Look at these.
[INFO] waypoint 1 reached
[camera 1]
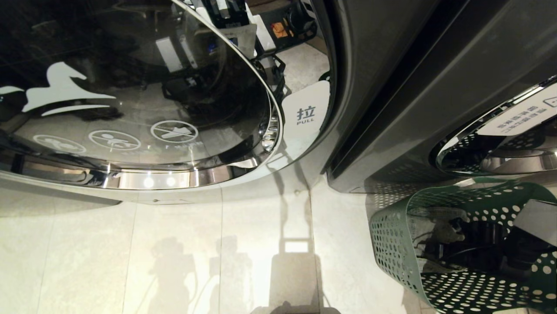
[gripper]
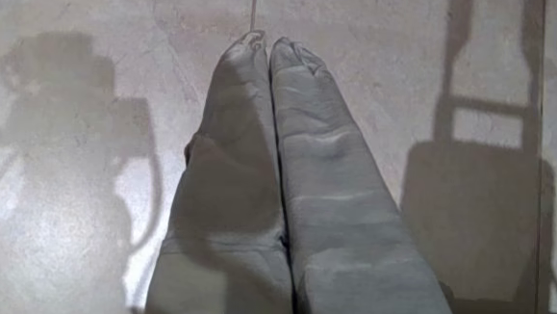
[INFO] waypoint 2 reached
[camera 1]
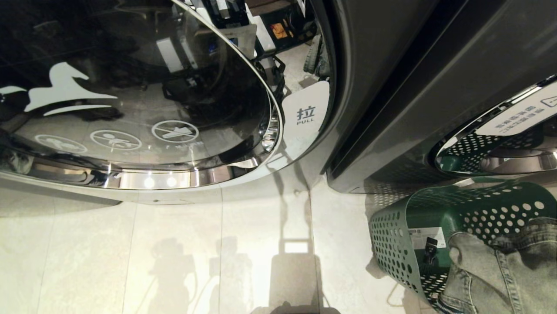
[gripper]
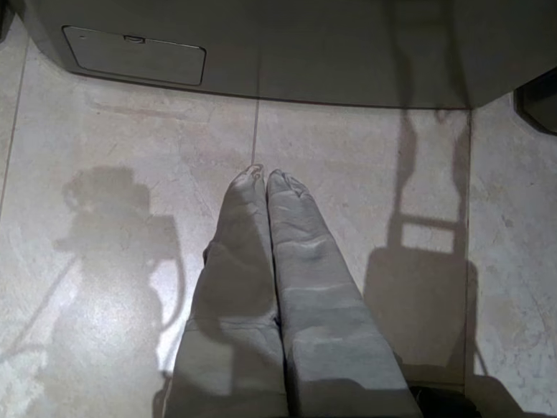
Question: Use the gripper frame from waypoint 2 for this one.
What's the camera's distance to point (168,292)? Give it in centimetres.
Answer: 62.8

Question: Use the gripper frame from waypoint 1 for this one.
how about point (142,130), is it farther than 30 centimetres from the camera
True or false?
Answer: True.

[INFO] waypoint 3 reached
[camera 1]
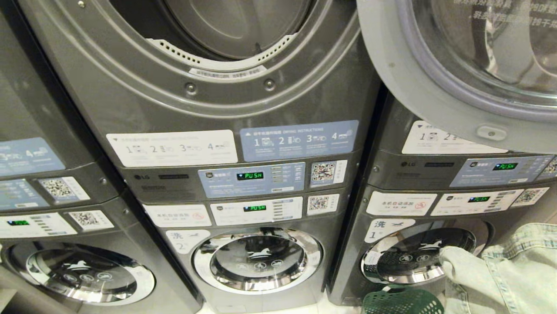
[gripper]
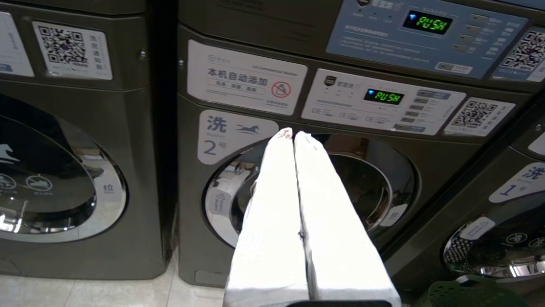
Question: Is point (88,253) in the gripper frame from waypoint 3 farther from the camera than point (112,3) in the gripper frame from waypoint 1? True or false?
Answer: True.

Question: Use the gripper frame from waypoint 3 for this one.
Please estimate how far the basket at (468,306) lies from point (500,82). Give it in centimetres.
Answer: 102.0

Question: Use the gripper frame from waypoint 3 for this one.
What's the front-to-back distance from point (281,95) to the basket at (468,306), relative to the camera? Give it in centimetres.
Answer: 65.8

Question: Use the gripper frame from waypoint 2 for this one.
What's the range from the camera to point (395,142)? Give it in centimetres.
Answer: 72.6

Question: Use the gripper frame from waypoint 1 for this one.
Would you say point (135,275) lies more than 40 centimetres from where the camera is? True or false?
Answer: True.

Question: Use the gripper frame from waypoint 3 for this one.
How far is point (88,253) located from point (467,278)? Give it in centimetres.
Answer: 121.6

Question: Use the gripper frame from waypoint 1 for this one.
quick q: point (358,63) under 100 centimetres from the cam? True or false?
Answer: True.

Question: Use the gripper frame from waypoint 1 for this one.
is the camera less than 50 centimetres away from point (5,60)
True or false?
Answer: False.

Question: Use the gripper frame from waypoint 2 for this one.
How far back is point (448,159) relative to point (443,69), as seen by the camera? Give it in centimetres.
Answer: 14.8

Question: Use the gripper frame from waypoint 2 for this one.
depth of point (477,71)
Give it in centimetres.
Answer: 60.4

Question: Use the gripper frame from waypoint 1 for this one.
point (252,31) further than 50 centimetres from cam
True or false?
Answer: True.

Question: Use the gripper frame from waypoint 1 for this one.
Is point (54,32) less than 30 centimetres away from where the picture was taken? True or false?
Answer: False.

